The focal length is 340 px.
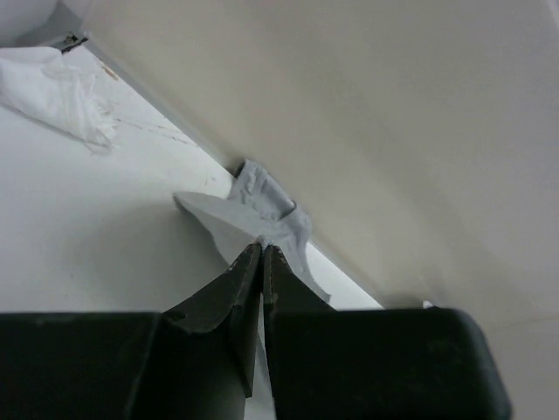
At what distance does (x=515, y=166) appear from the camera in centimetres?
58.5

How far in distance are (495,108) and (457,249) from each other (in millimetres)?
337

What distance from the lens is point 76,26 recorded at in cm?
57.3

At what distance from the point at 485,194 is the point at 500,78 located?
0.227 metres

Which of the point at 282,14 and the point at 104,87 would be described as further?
the point at 104,87

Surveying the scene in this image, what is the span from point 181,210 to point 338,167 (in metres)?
0.312

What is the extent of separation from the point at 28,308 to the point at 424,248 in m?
0.734

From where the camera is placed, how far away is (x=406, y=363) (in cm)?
3.1

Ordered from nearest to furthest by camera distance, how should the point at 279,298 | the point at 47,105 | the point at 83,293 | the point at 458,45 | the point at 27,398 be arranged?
the point at 27,398
the point at 279,298
the point at 83,293
the point at 47,105
the point at 458,45

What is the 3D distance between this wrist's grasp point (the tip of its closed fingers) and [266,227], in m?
0.511

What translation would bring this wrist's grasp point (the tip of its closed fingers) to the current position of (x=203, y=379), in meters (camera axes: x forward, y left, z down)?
(-0.094, 0.007, 0.010)

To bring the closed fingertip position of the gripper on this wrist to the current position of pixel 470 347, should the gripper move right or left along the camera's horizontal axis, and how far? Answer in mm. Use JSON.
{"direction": "right", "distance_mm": 23}

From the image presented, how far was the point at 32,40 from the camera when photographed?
500 millimetres

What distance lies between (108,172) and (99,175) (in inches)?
0.61

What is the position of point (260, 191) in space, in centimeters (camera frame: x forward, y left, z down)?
(71.2, 2.6, -4.9)

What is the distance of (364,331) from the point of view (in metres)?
0.033

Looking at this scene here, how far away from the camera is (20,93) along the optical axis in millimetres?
410

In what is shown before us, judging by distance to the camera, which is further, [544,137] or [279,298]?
[544,137]

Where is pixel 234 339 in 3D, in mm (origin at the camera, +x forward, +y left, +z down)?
(70, 8, 26)

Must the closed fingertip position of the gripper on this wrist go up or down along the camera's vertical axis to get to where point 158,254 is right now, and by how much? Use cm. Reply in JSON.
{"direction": "down", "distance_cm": 4.0}

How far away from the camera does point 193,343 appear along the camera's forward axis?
4.6cm

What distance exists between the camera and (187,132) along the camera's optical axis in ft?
2.134

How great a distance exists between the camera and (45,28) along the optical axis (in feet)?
1.725

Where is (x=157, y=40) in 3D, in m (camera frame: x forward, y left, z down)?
(0.569, 0.195, -0.293)

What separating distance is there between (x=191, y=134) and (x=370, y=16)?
369 millimetres

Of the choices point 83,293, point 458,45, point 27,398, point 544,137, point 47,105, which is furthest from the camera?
point 544,137

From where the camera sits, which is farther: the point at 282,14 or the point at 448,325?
the point at 282,14
